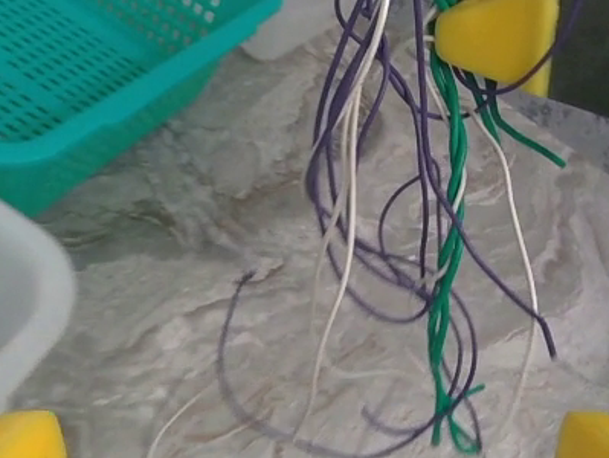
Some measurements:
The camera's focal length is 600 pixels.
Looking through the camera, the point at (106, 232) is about 38 centimetres away.
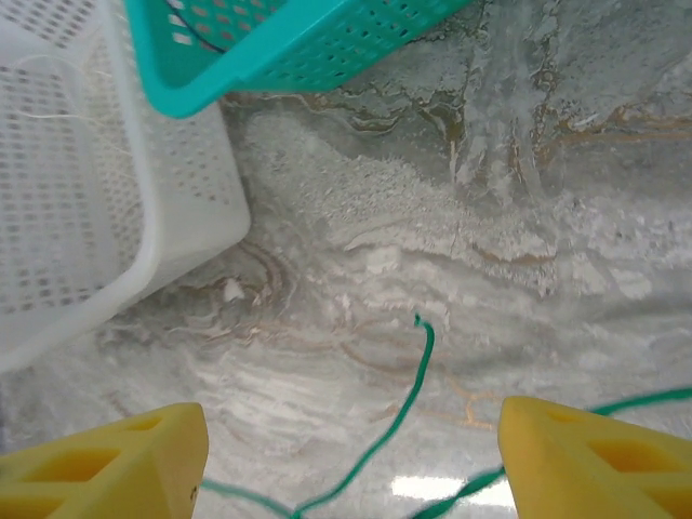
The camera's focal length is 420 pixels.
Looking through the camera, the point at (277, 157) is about 30 centimetres away.
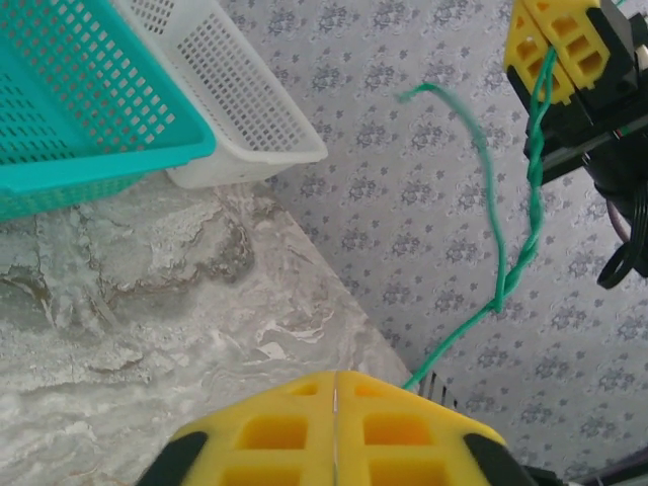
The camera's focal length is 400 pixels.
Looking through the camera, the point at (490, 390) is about 66 centimetres away.
